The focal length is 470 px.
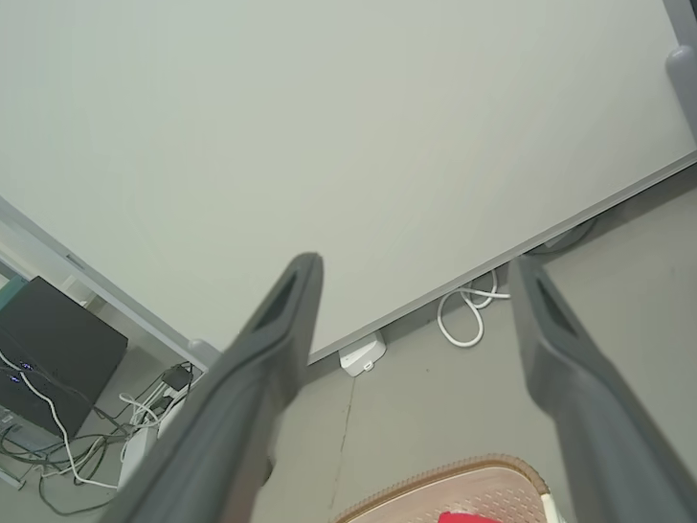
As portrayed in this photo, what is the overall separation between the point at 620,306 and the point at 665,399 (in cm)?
15.9

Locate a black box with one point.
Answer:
(31,354)

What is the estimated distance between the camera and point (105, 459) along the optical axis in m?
1.491

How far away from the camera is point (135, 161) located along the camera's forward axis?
73.9 centimetres

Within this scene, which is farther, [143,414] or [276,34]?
[143,414]

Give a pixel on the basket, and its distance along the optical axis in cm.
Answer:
(423,502), 50.5 cm

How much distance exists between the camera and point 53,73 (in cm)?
67.0

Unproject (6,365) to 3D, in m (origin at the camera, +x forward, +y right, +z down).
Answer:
(1.720, -1.140, 0.347)

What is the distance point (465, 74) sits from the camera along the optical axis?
59.9 cm

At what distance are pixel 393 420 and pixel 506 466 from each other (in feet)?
1.232

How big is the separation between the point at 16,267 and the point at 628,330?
249.8 cm

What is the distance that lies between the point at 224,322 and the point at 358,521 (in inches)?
19.72

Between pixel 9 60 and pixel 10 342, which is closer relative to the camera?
pixel 9 60

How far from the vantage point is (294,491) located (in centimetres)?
84.3

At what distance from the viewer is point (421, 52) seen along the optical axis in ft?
1.937

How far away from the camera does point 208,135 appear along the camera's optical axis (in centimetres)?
69.9

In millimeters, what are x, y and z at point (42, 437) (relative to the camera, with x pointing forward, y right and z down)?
(1770, -1054, 608)

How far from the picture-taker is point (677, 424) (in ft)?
1.573

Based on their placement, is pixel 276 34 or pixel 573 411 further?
pixel 276 34
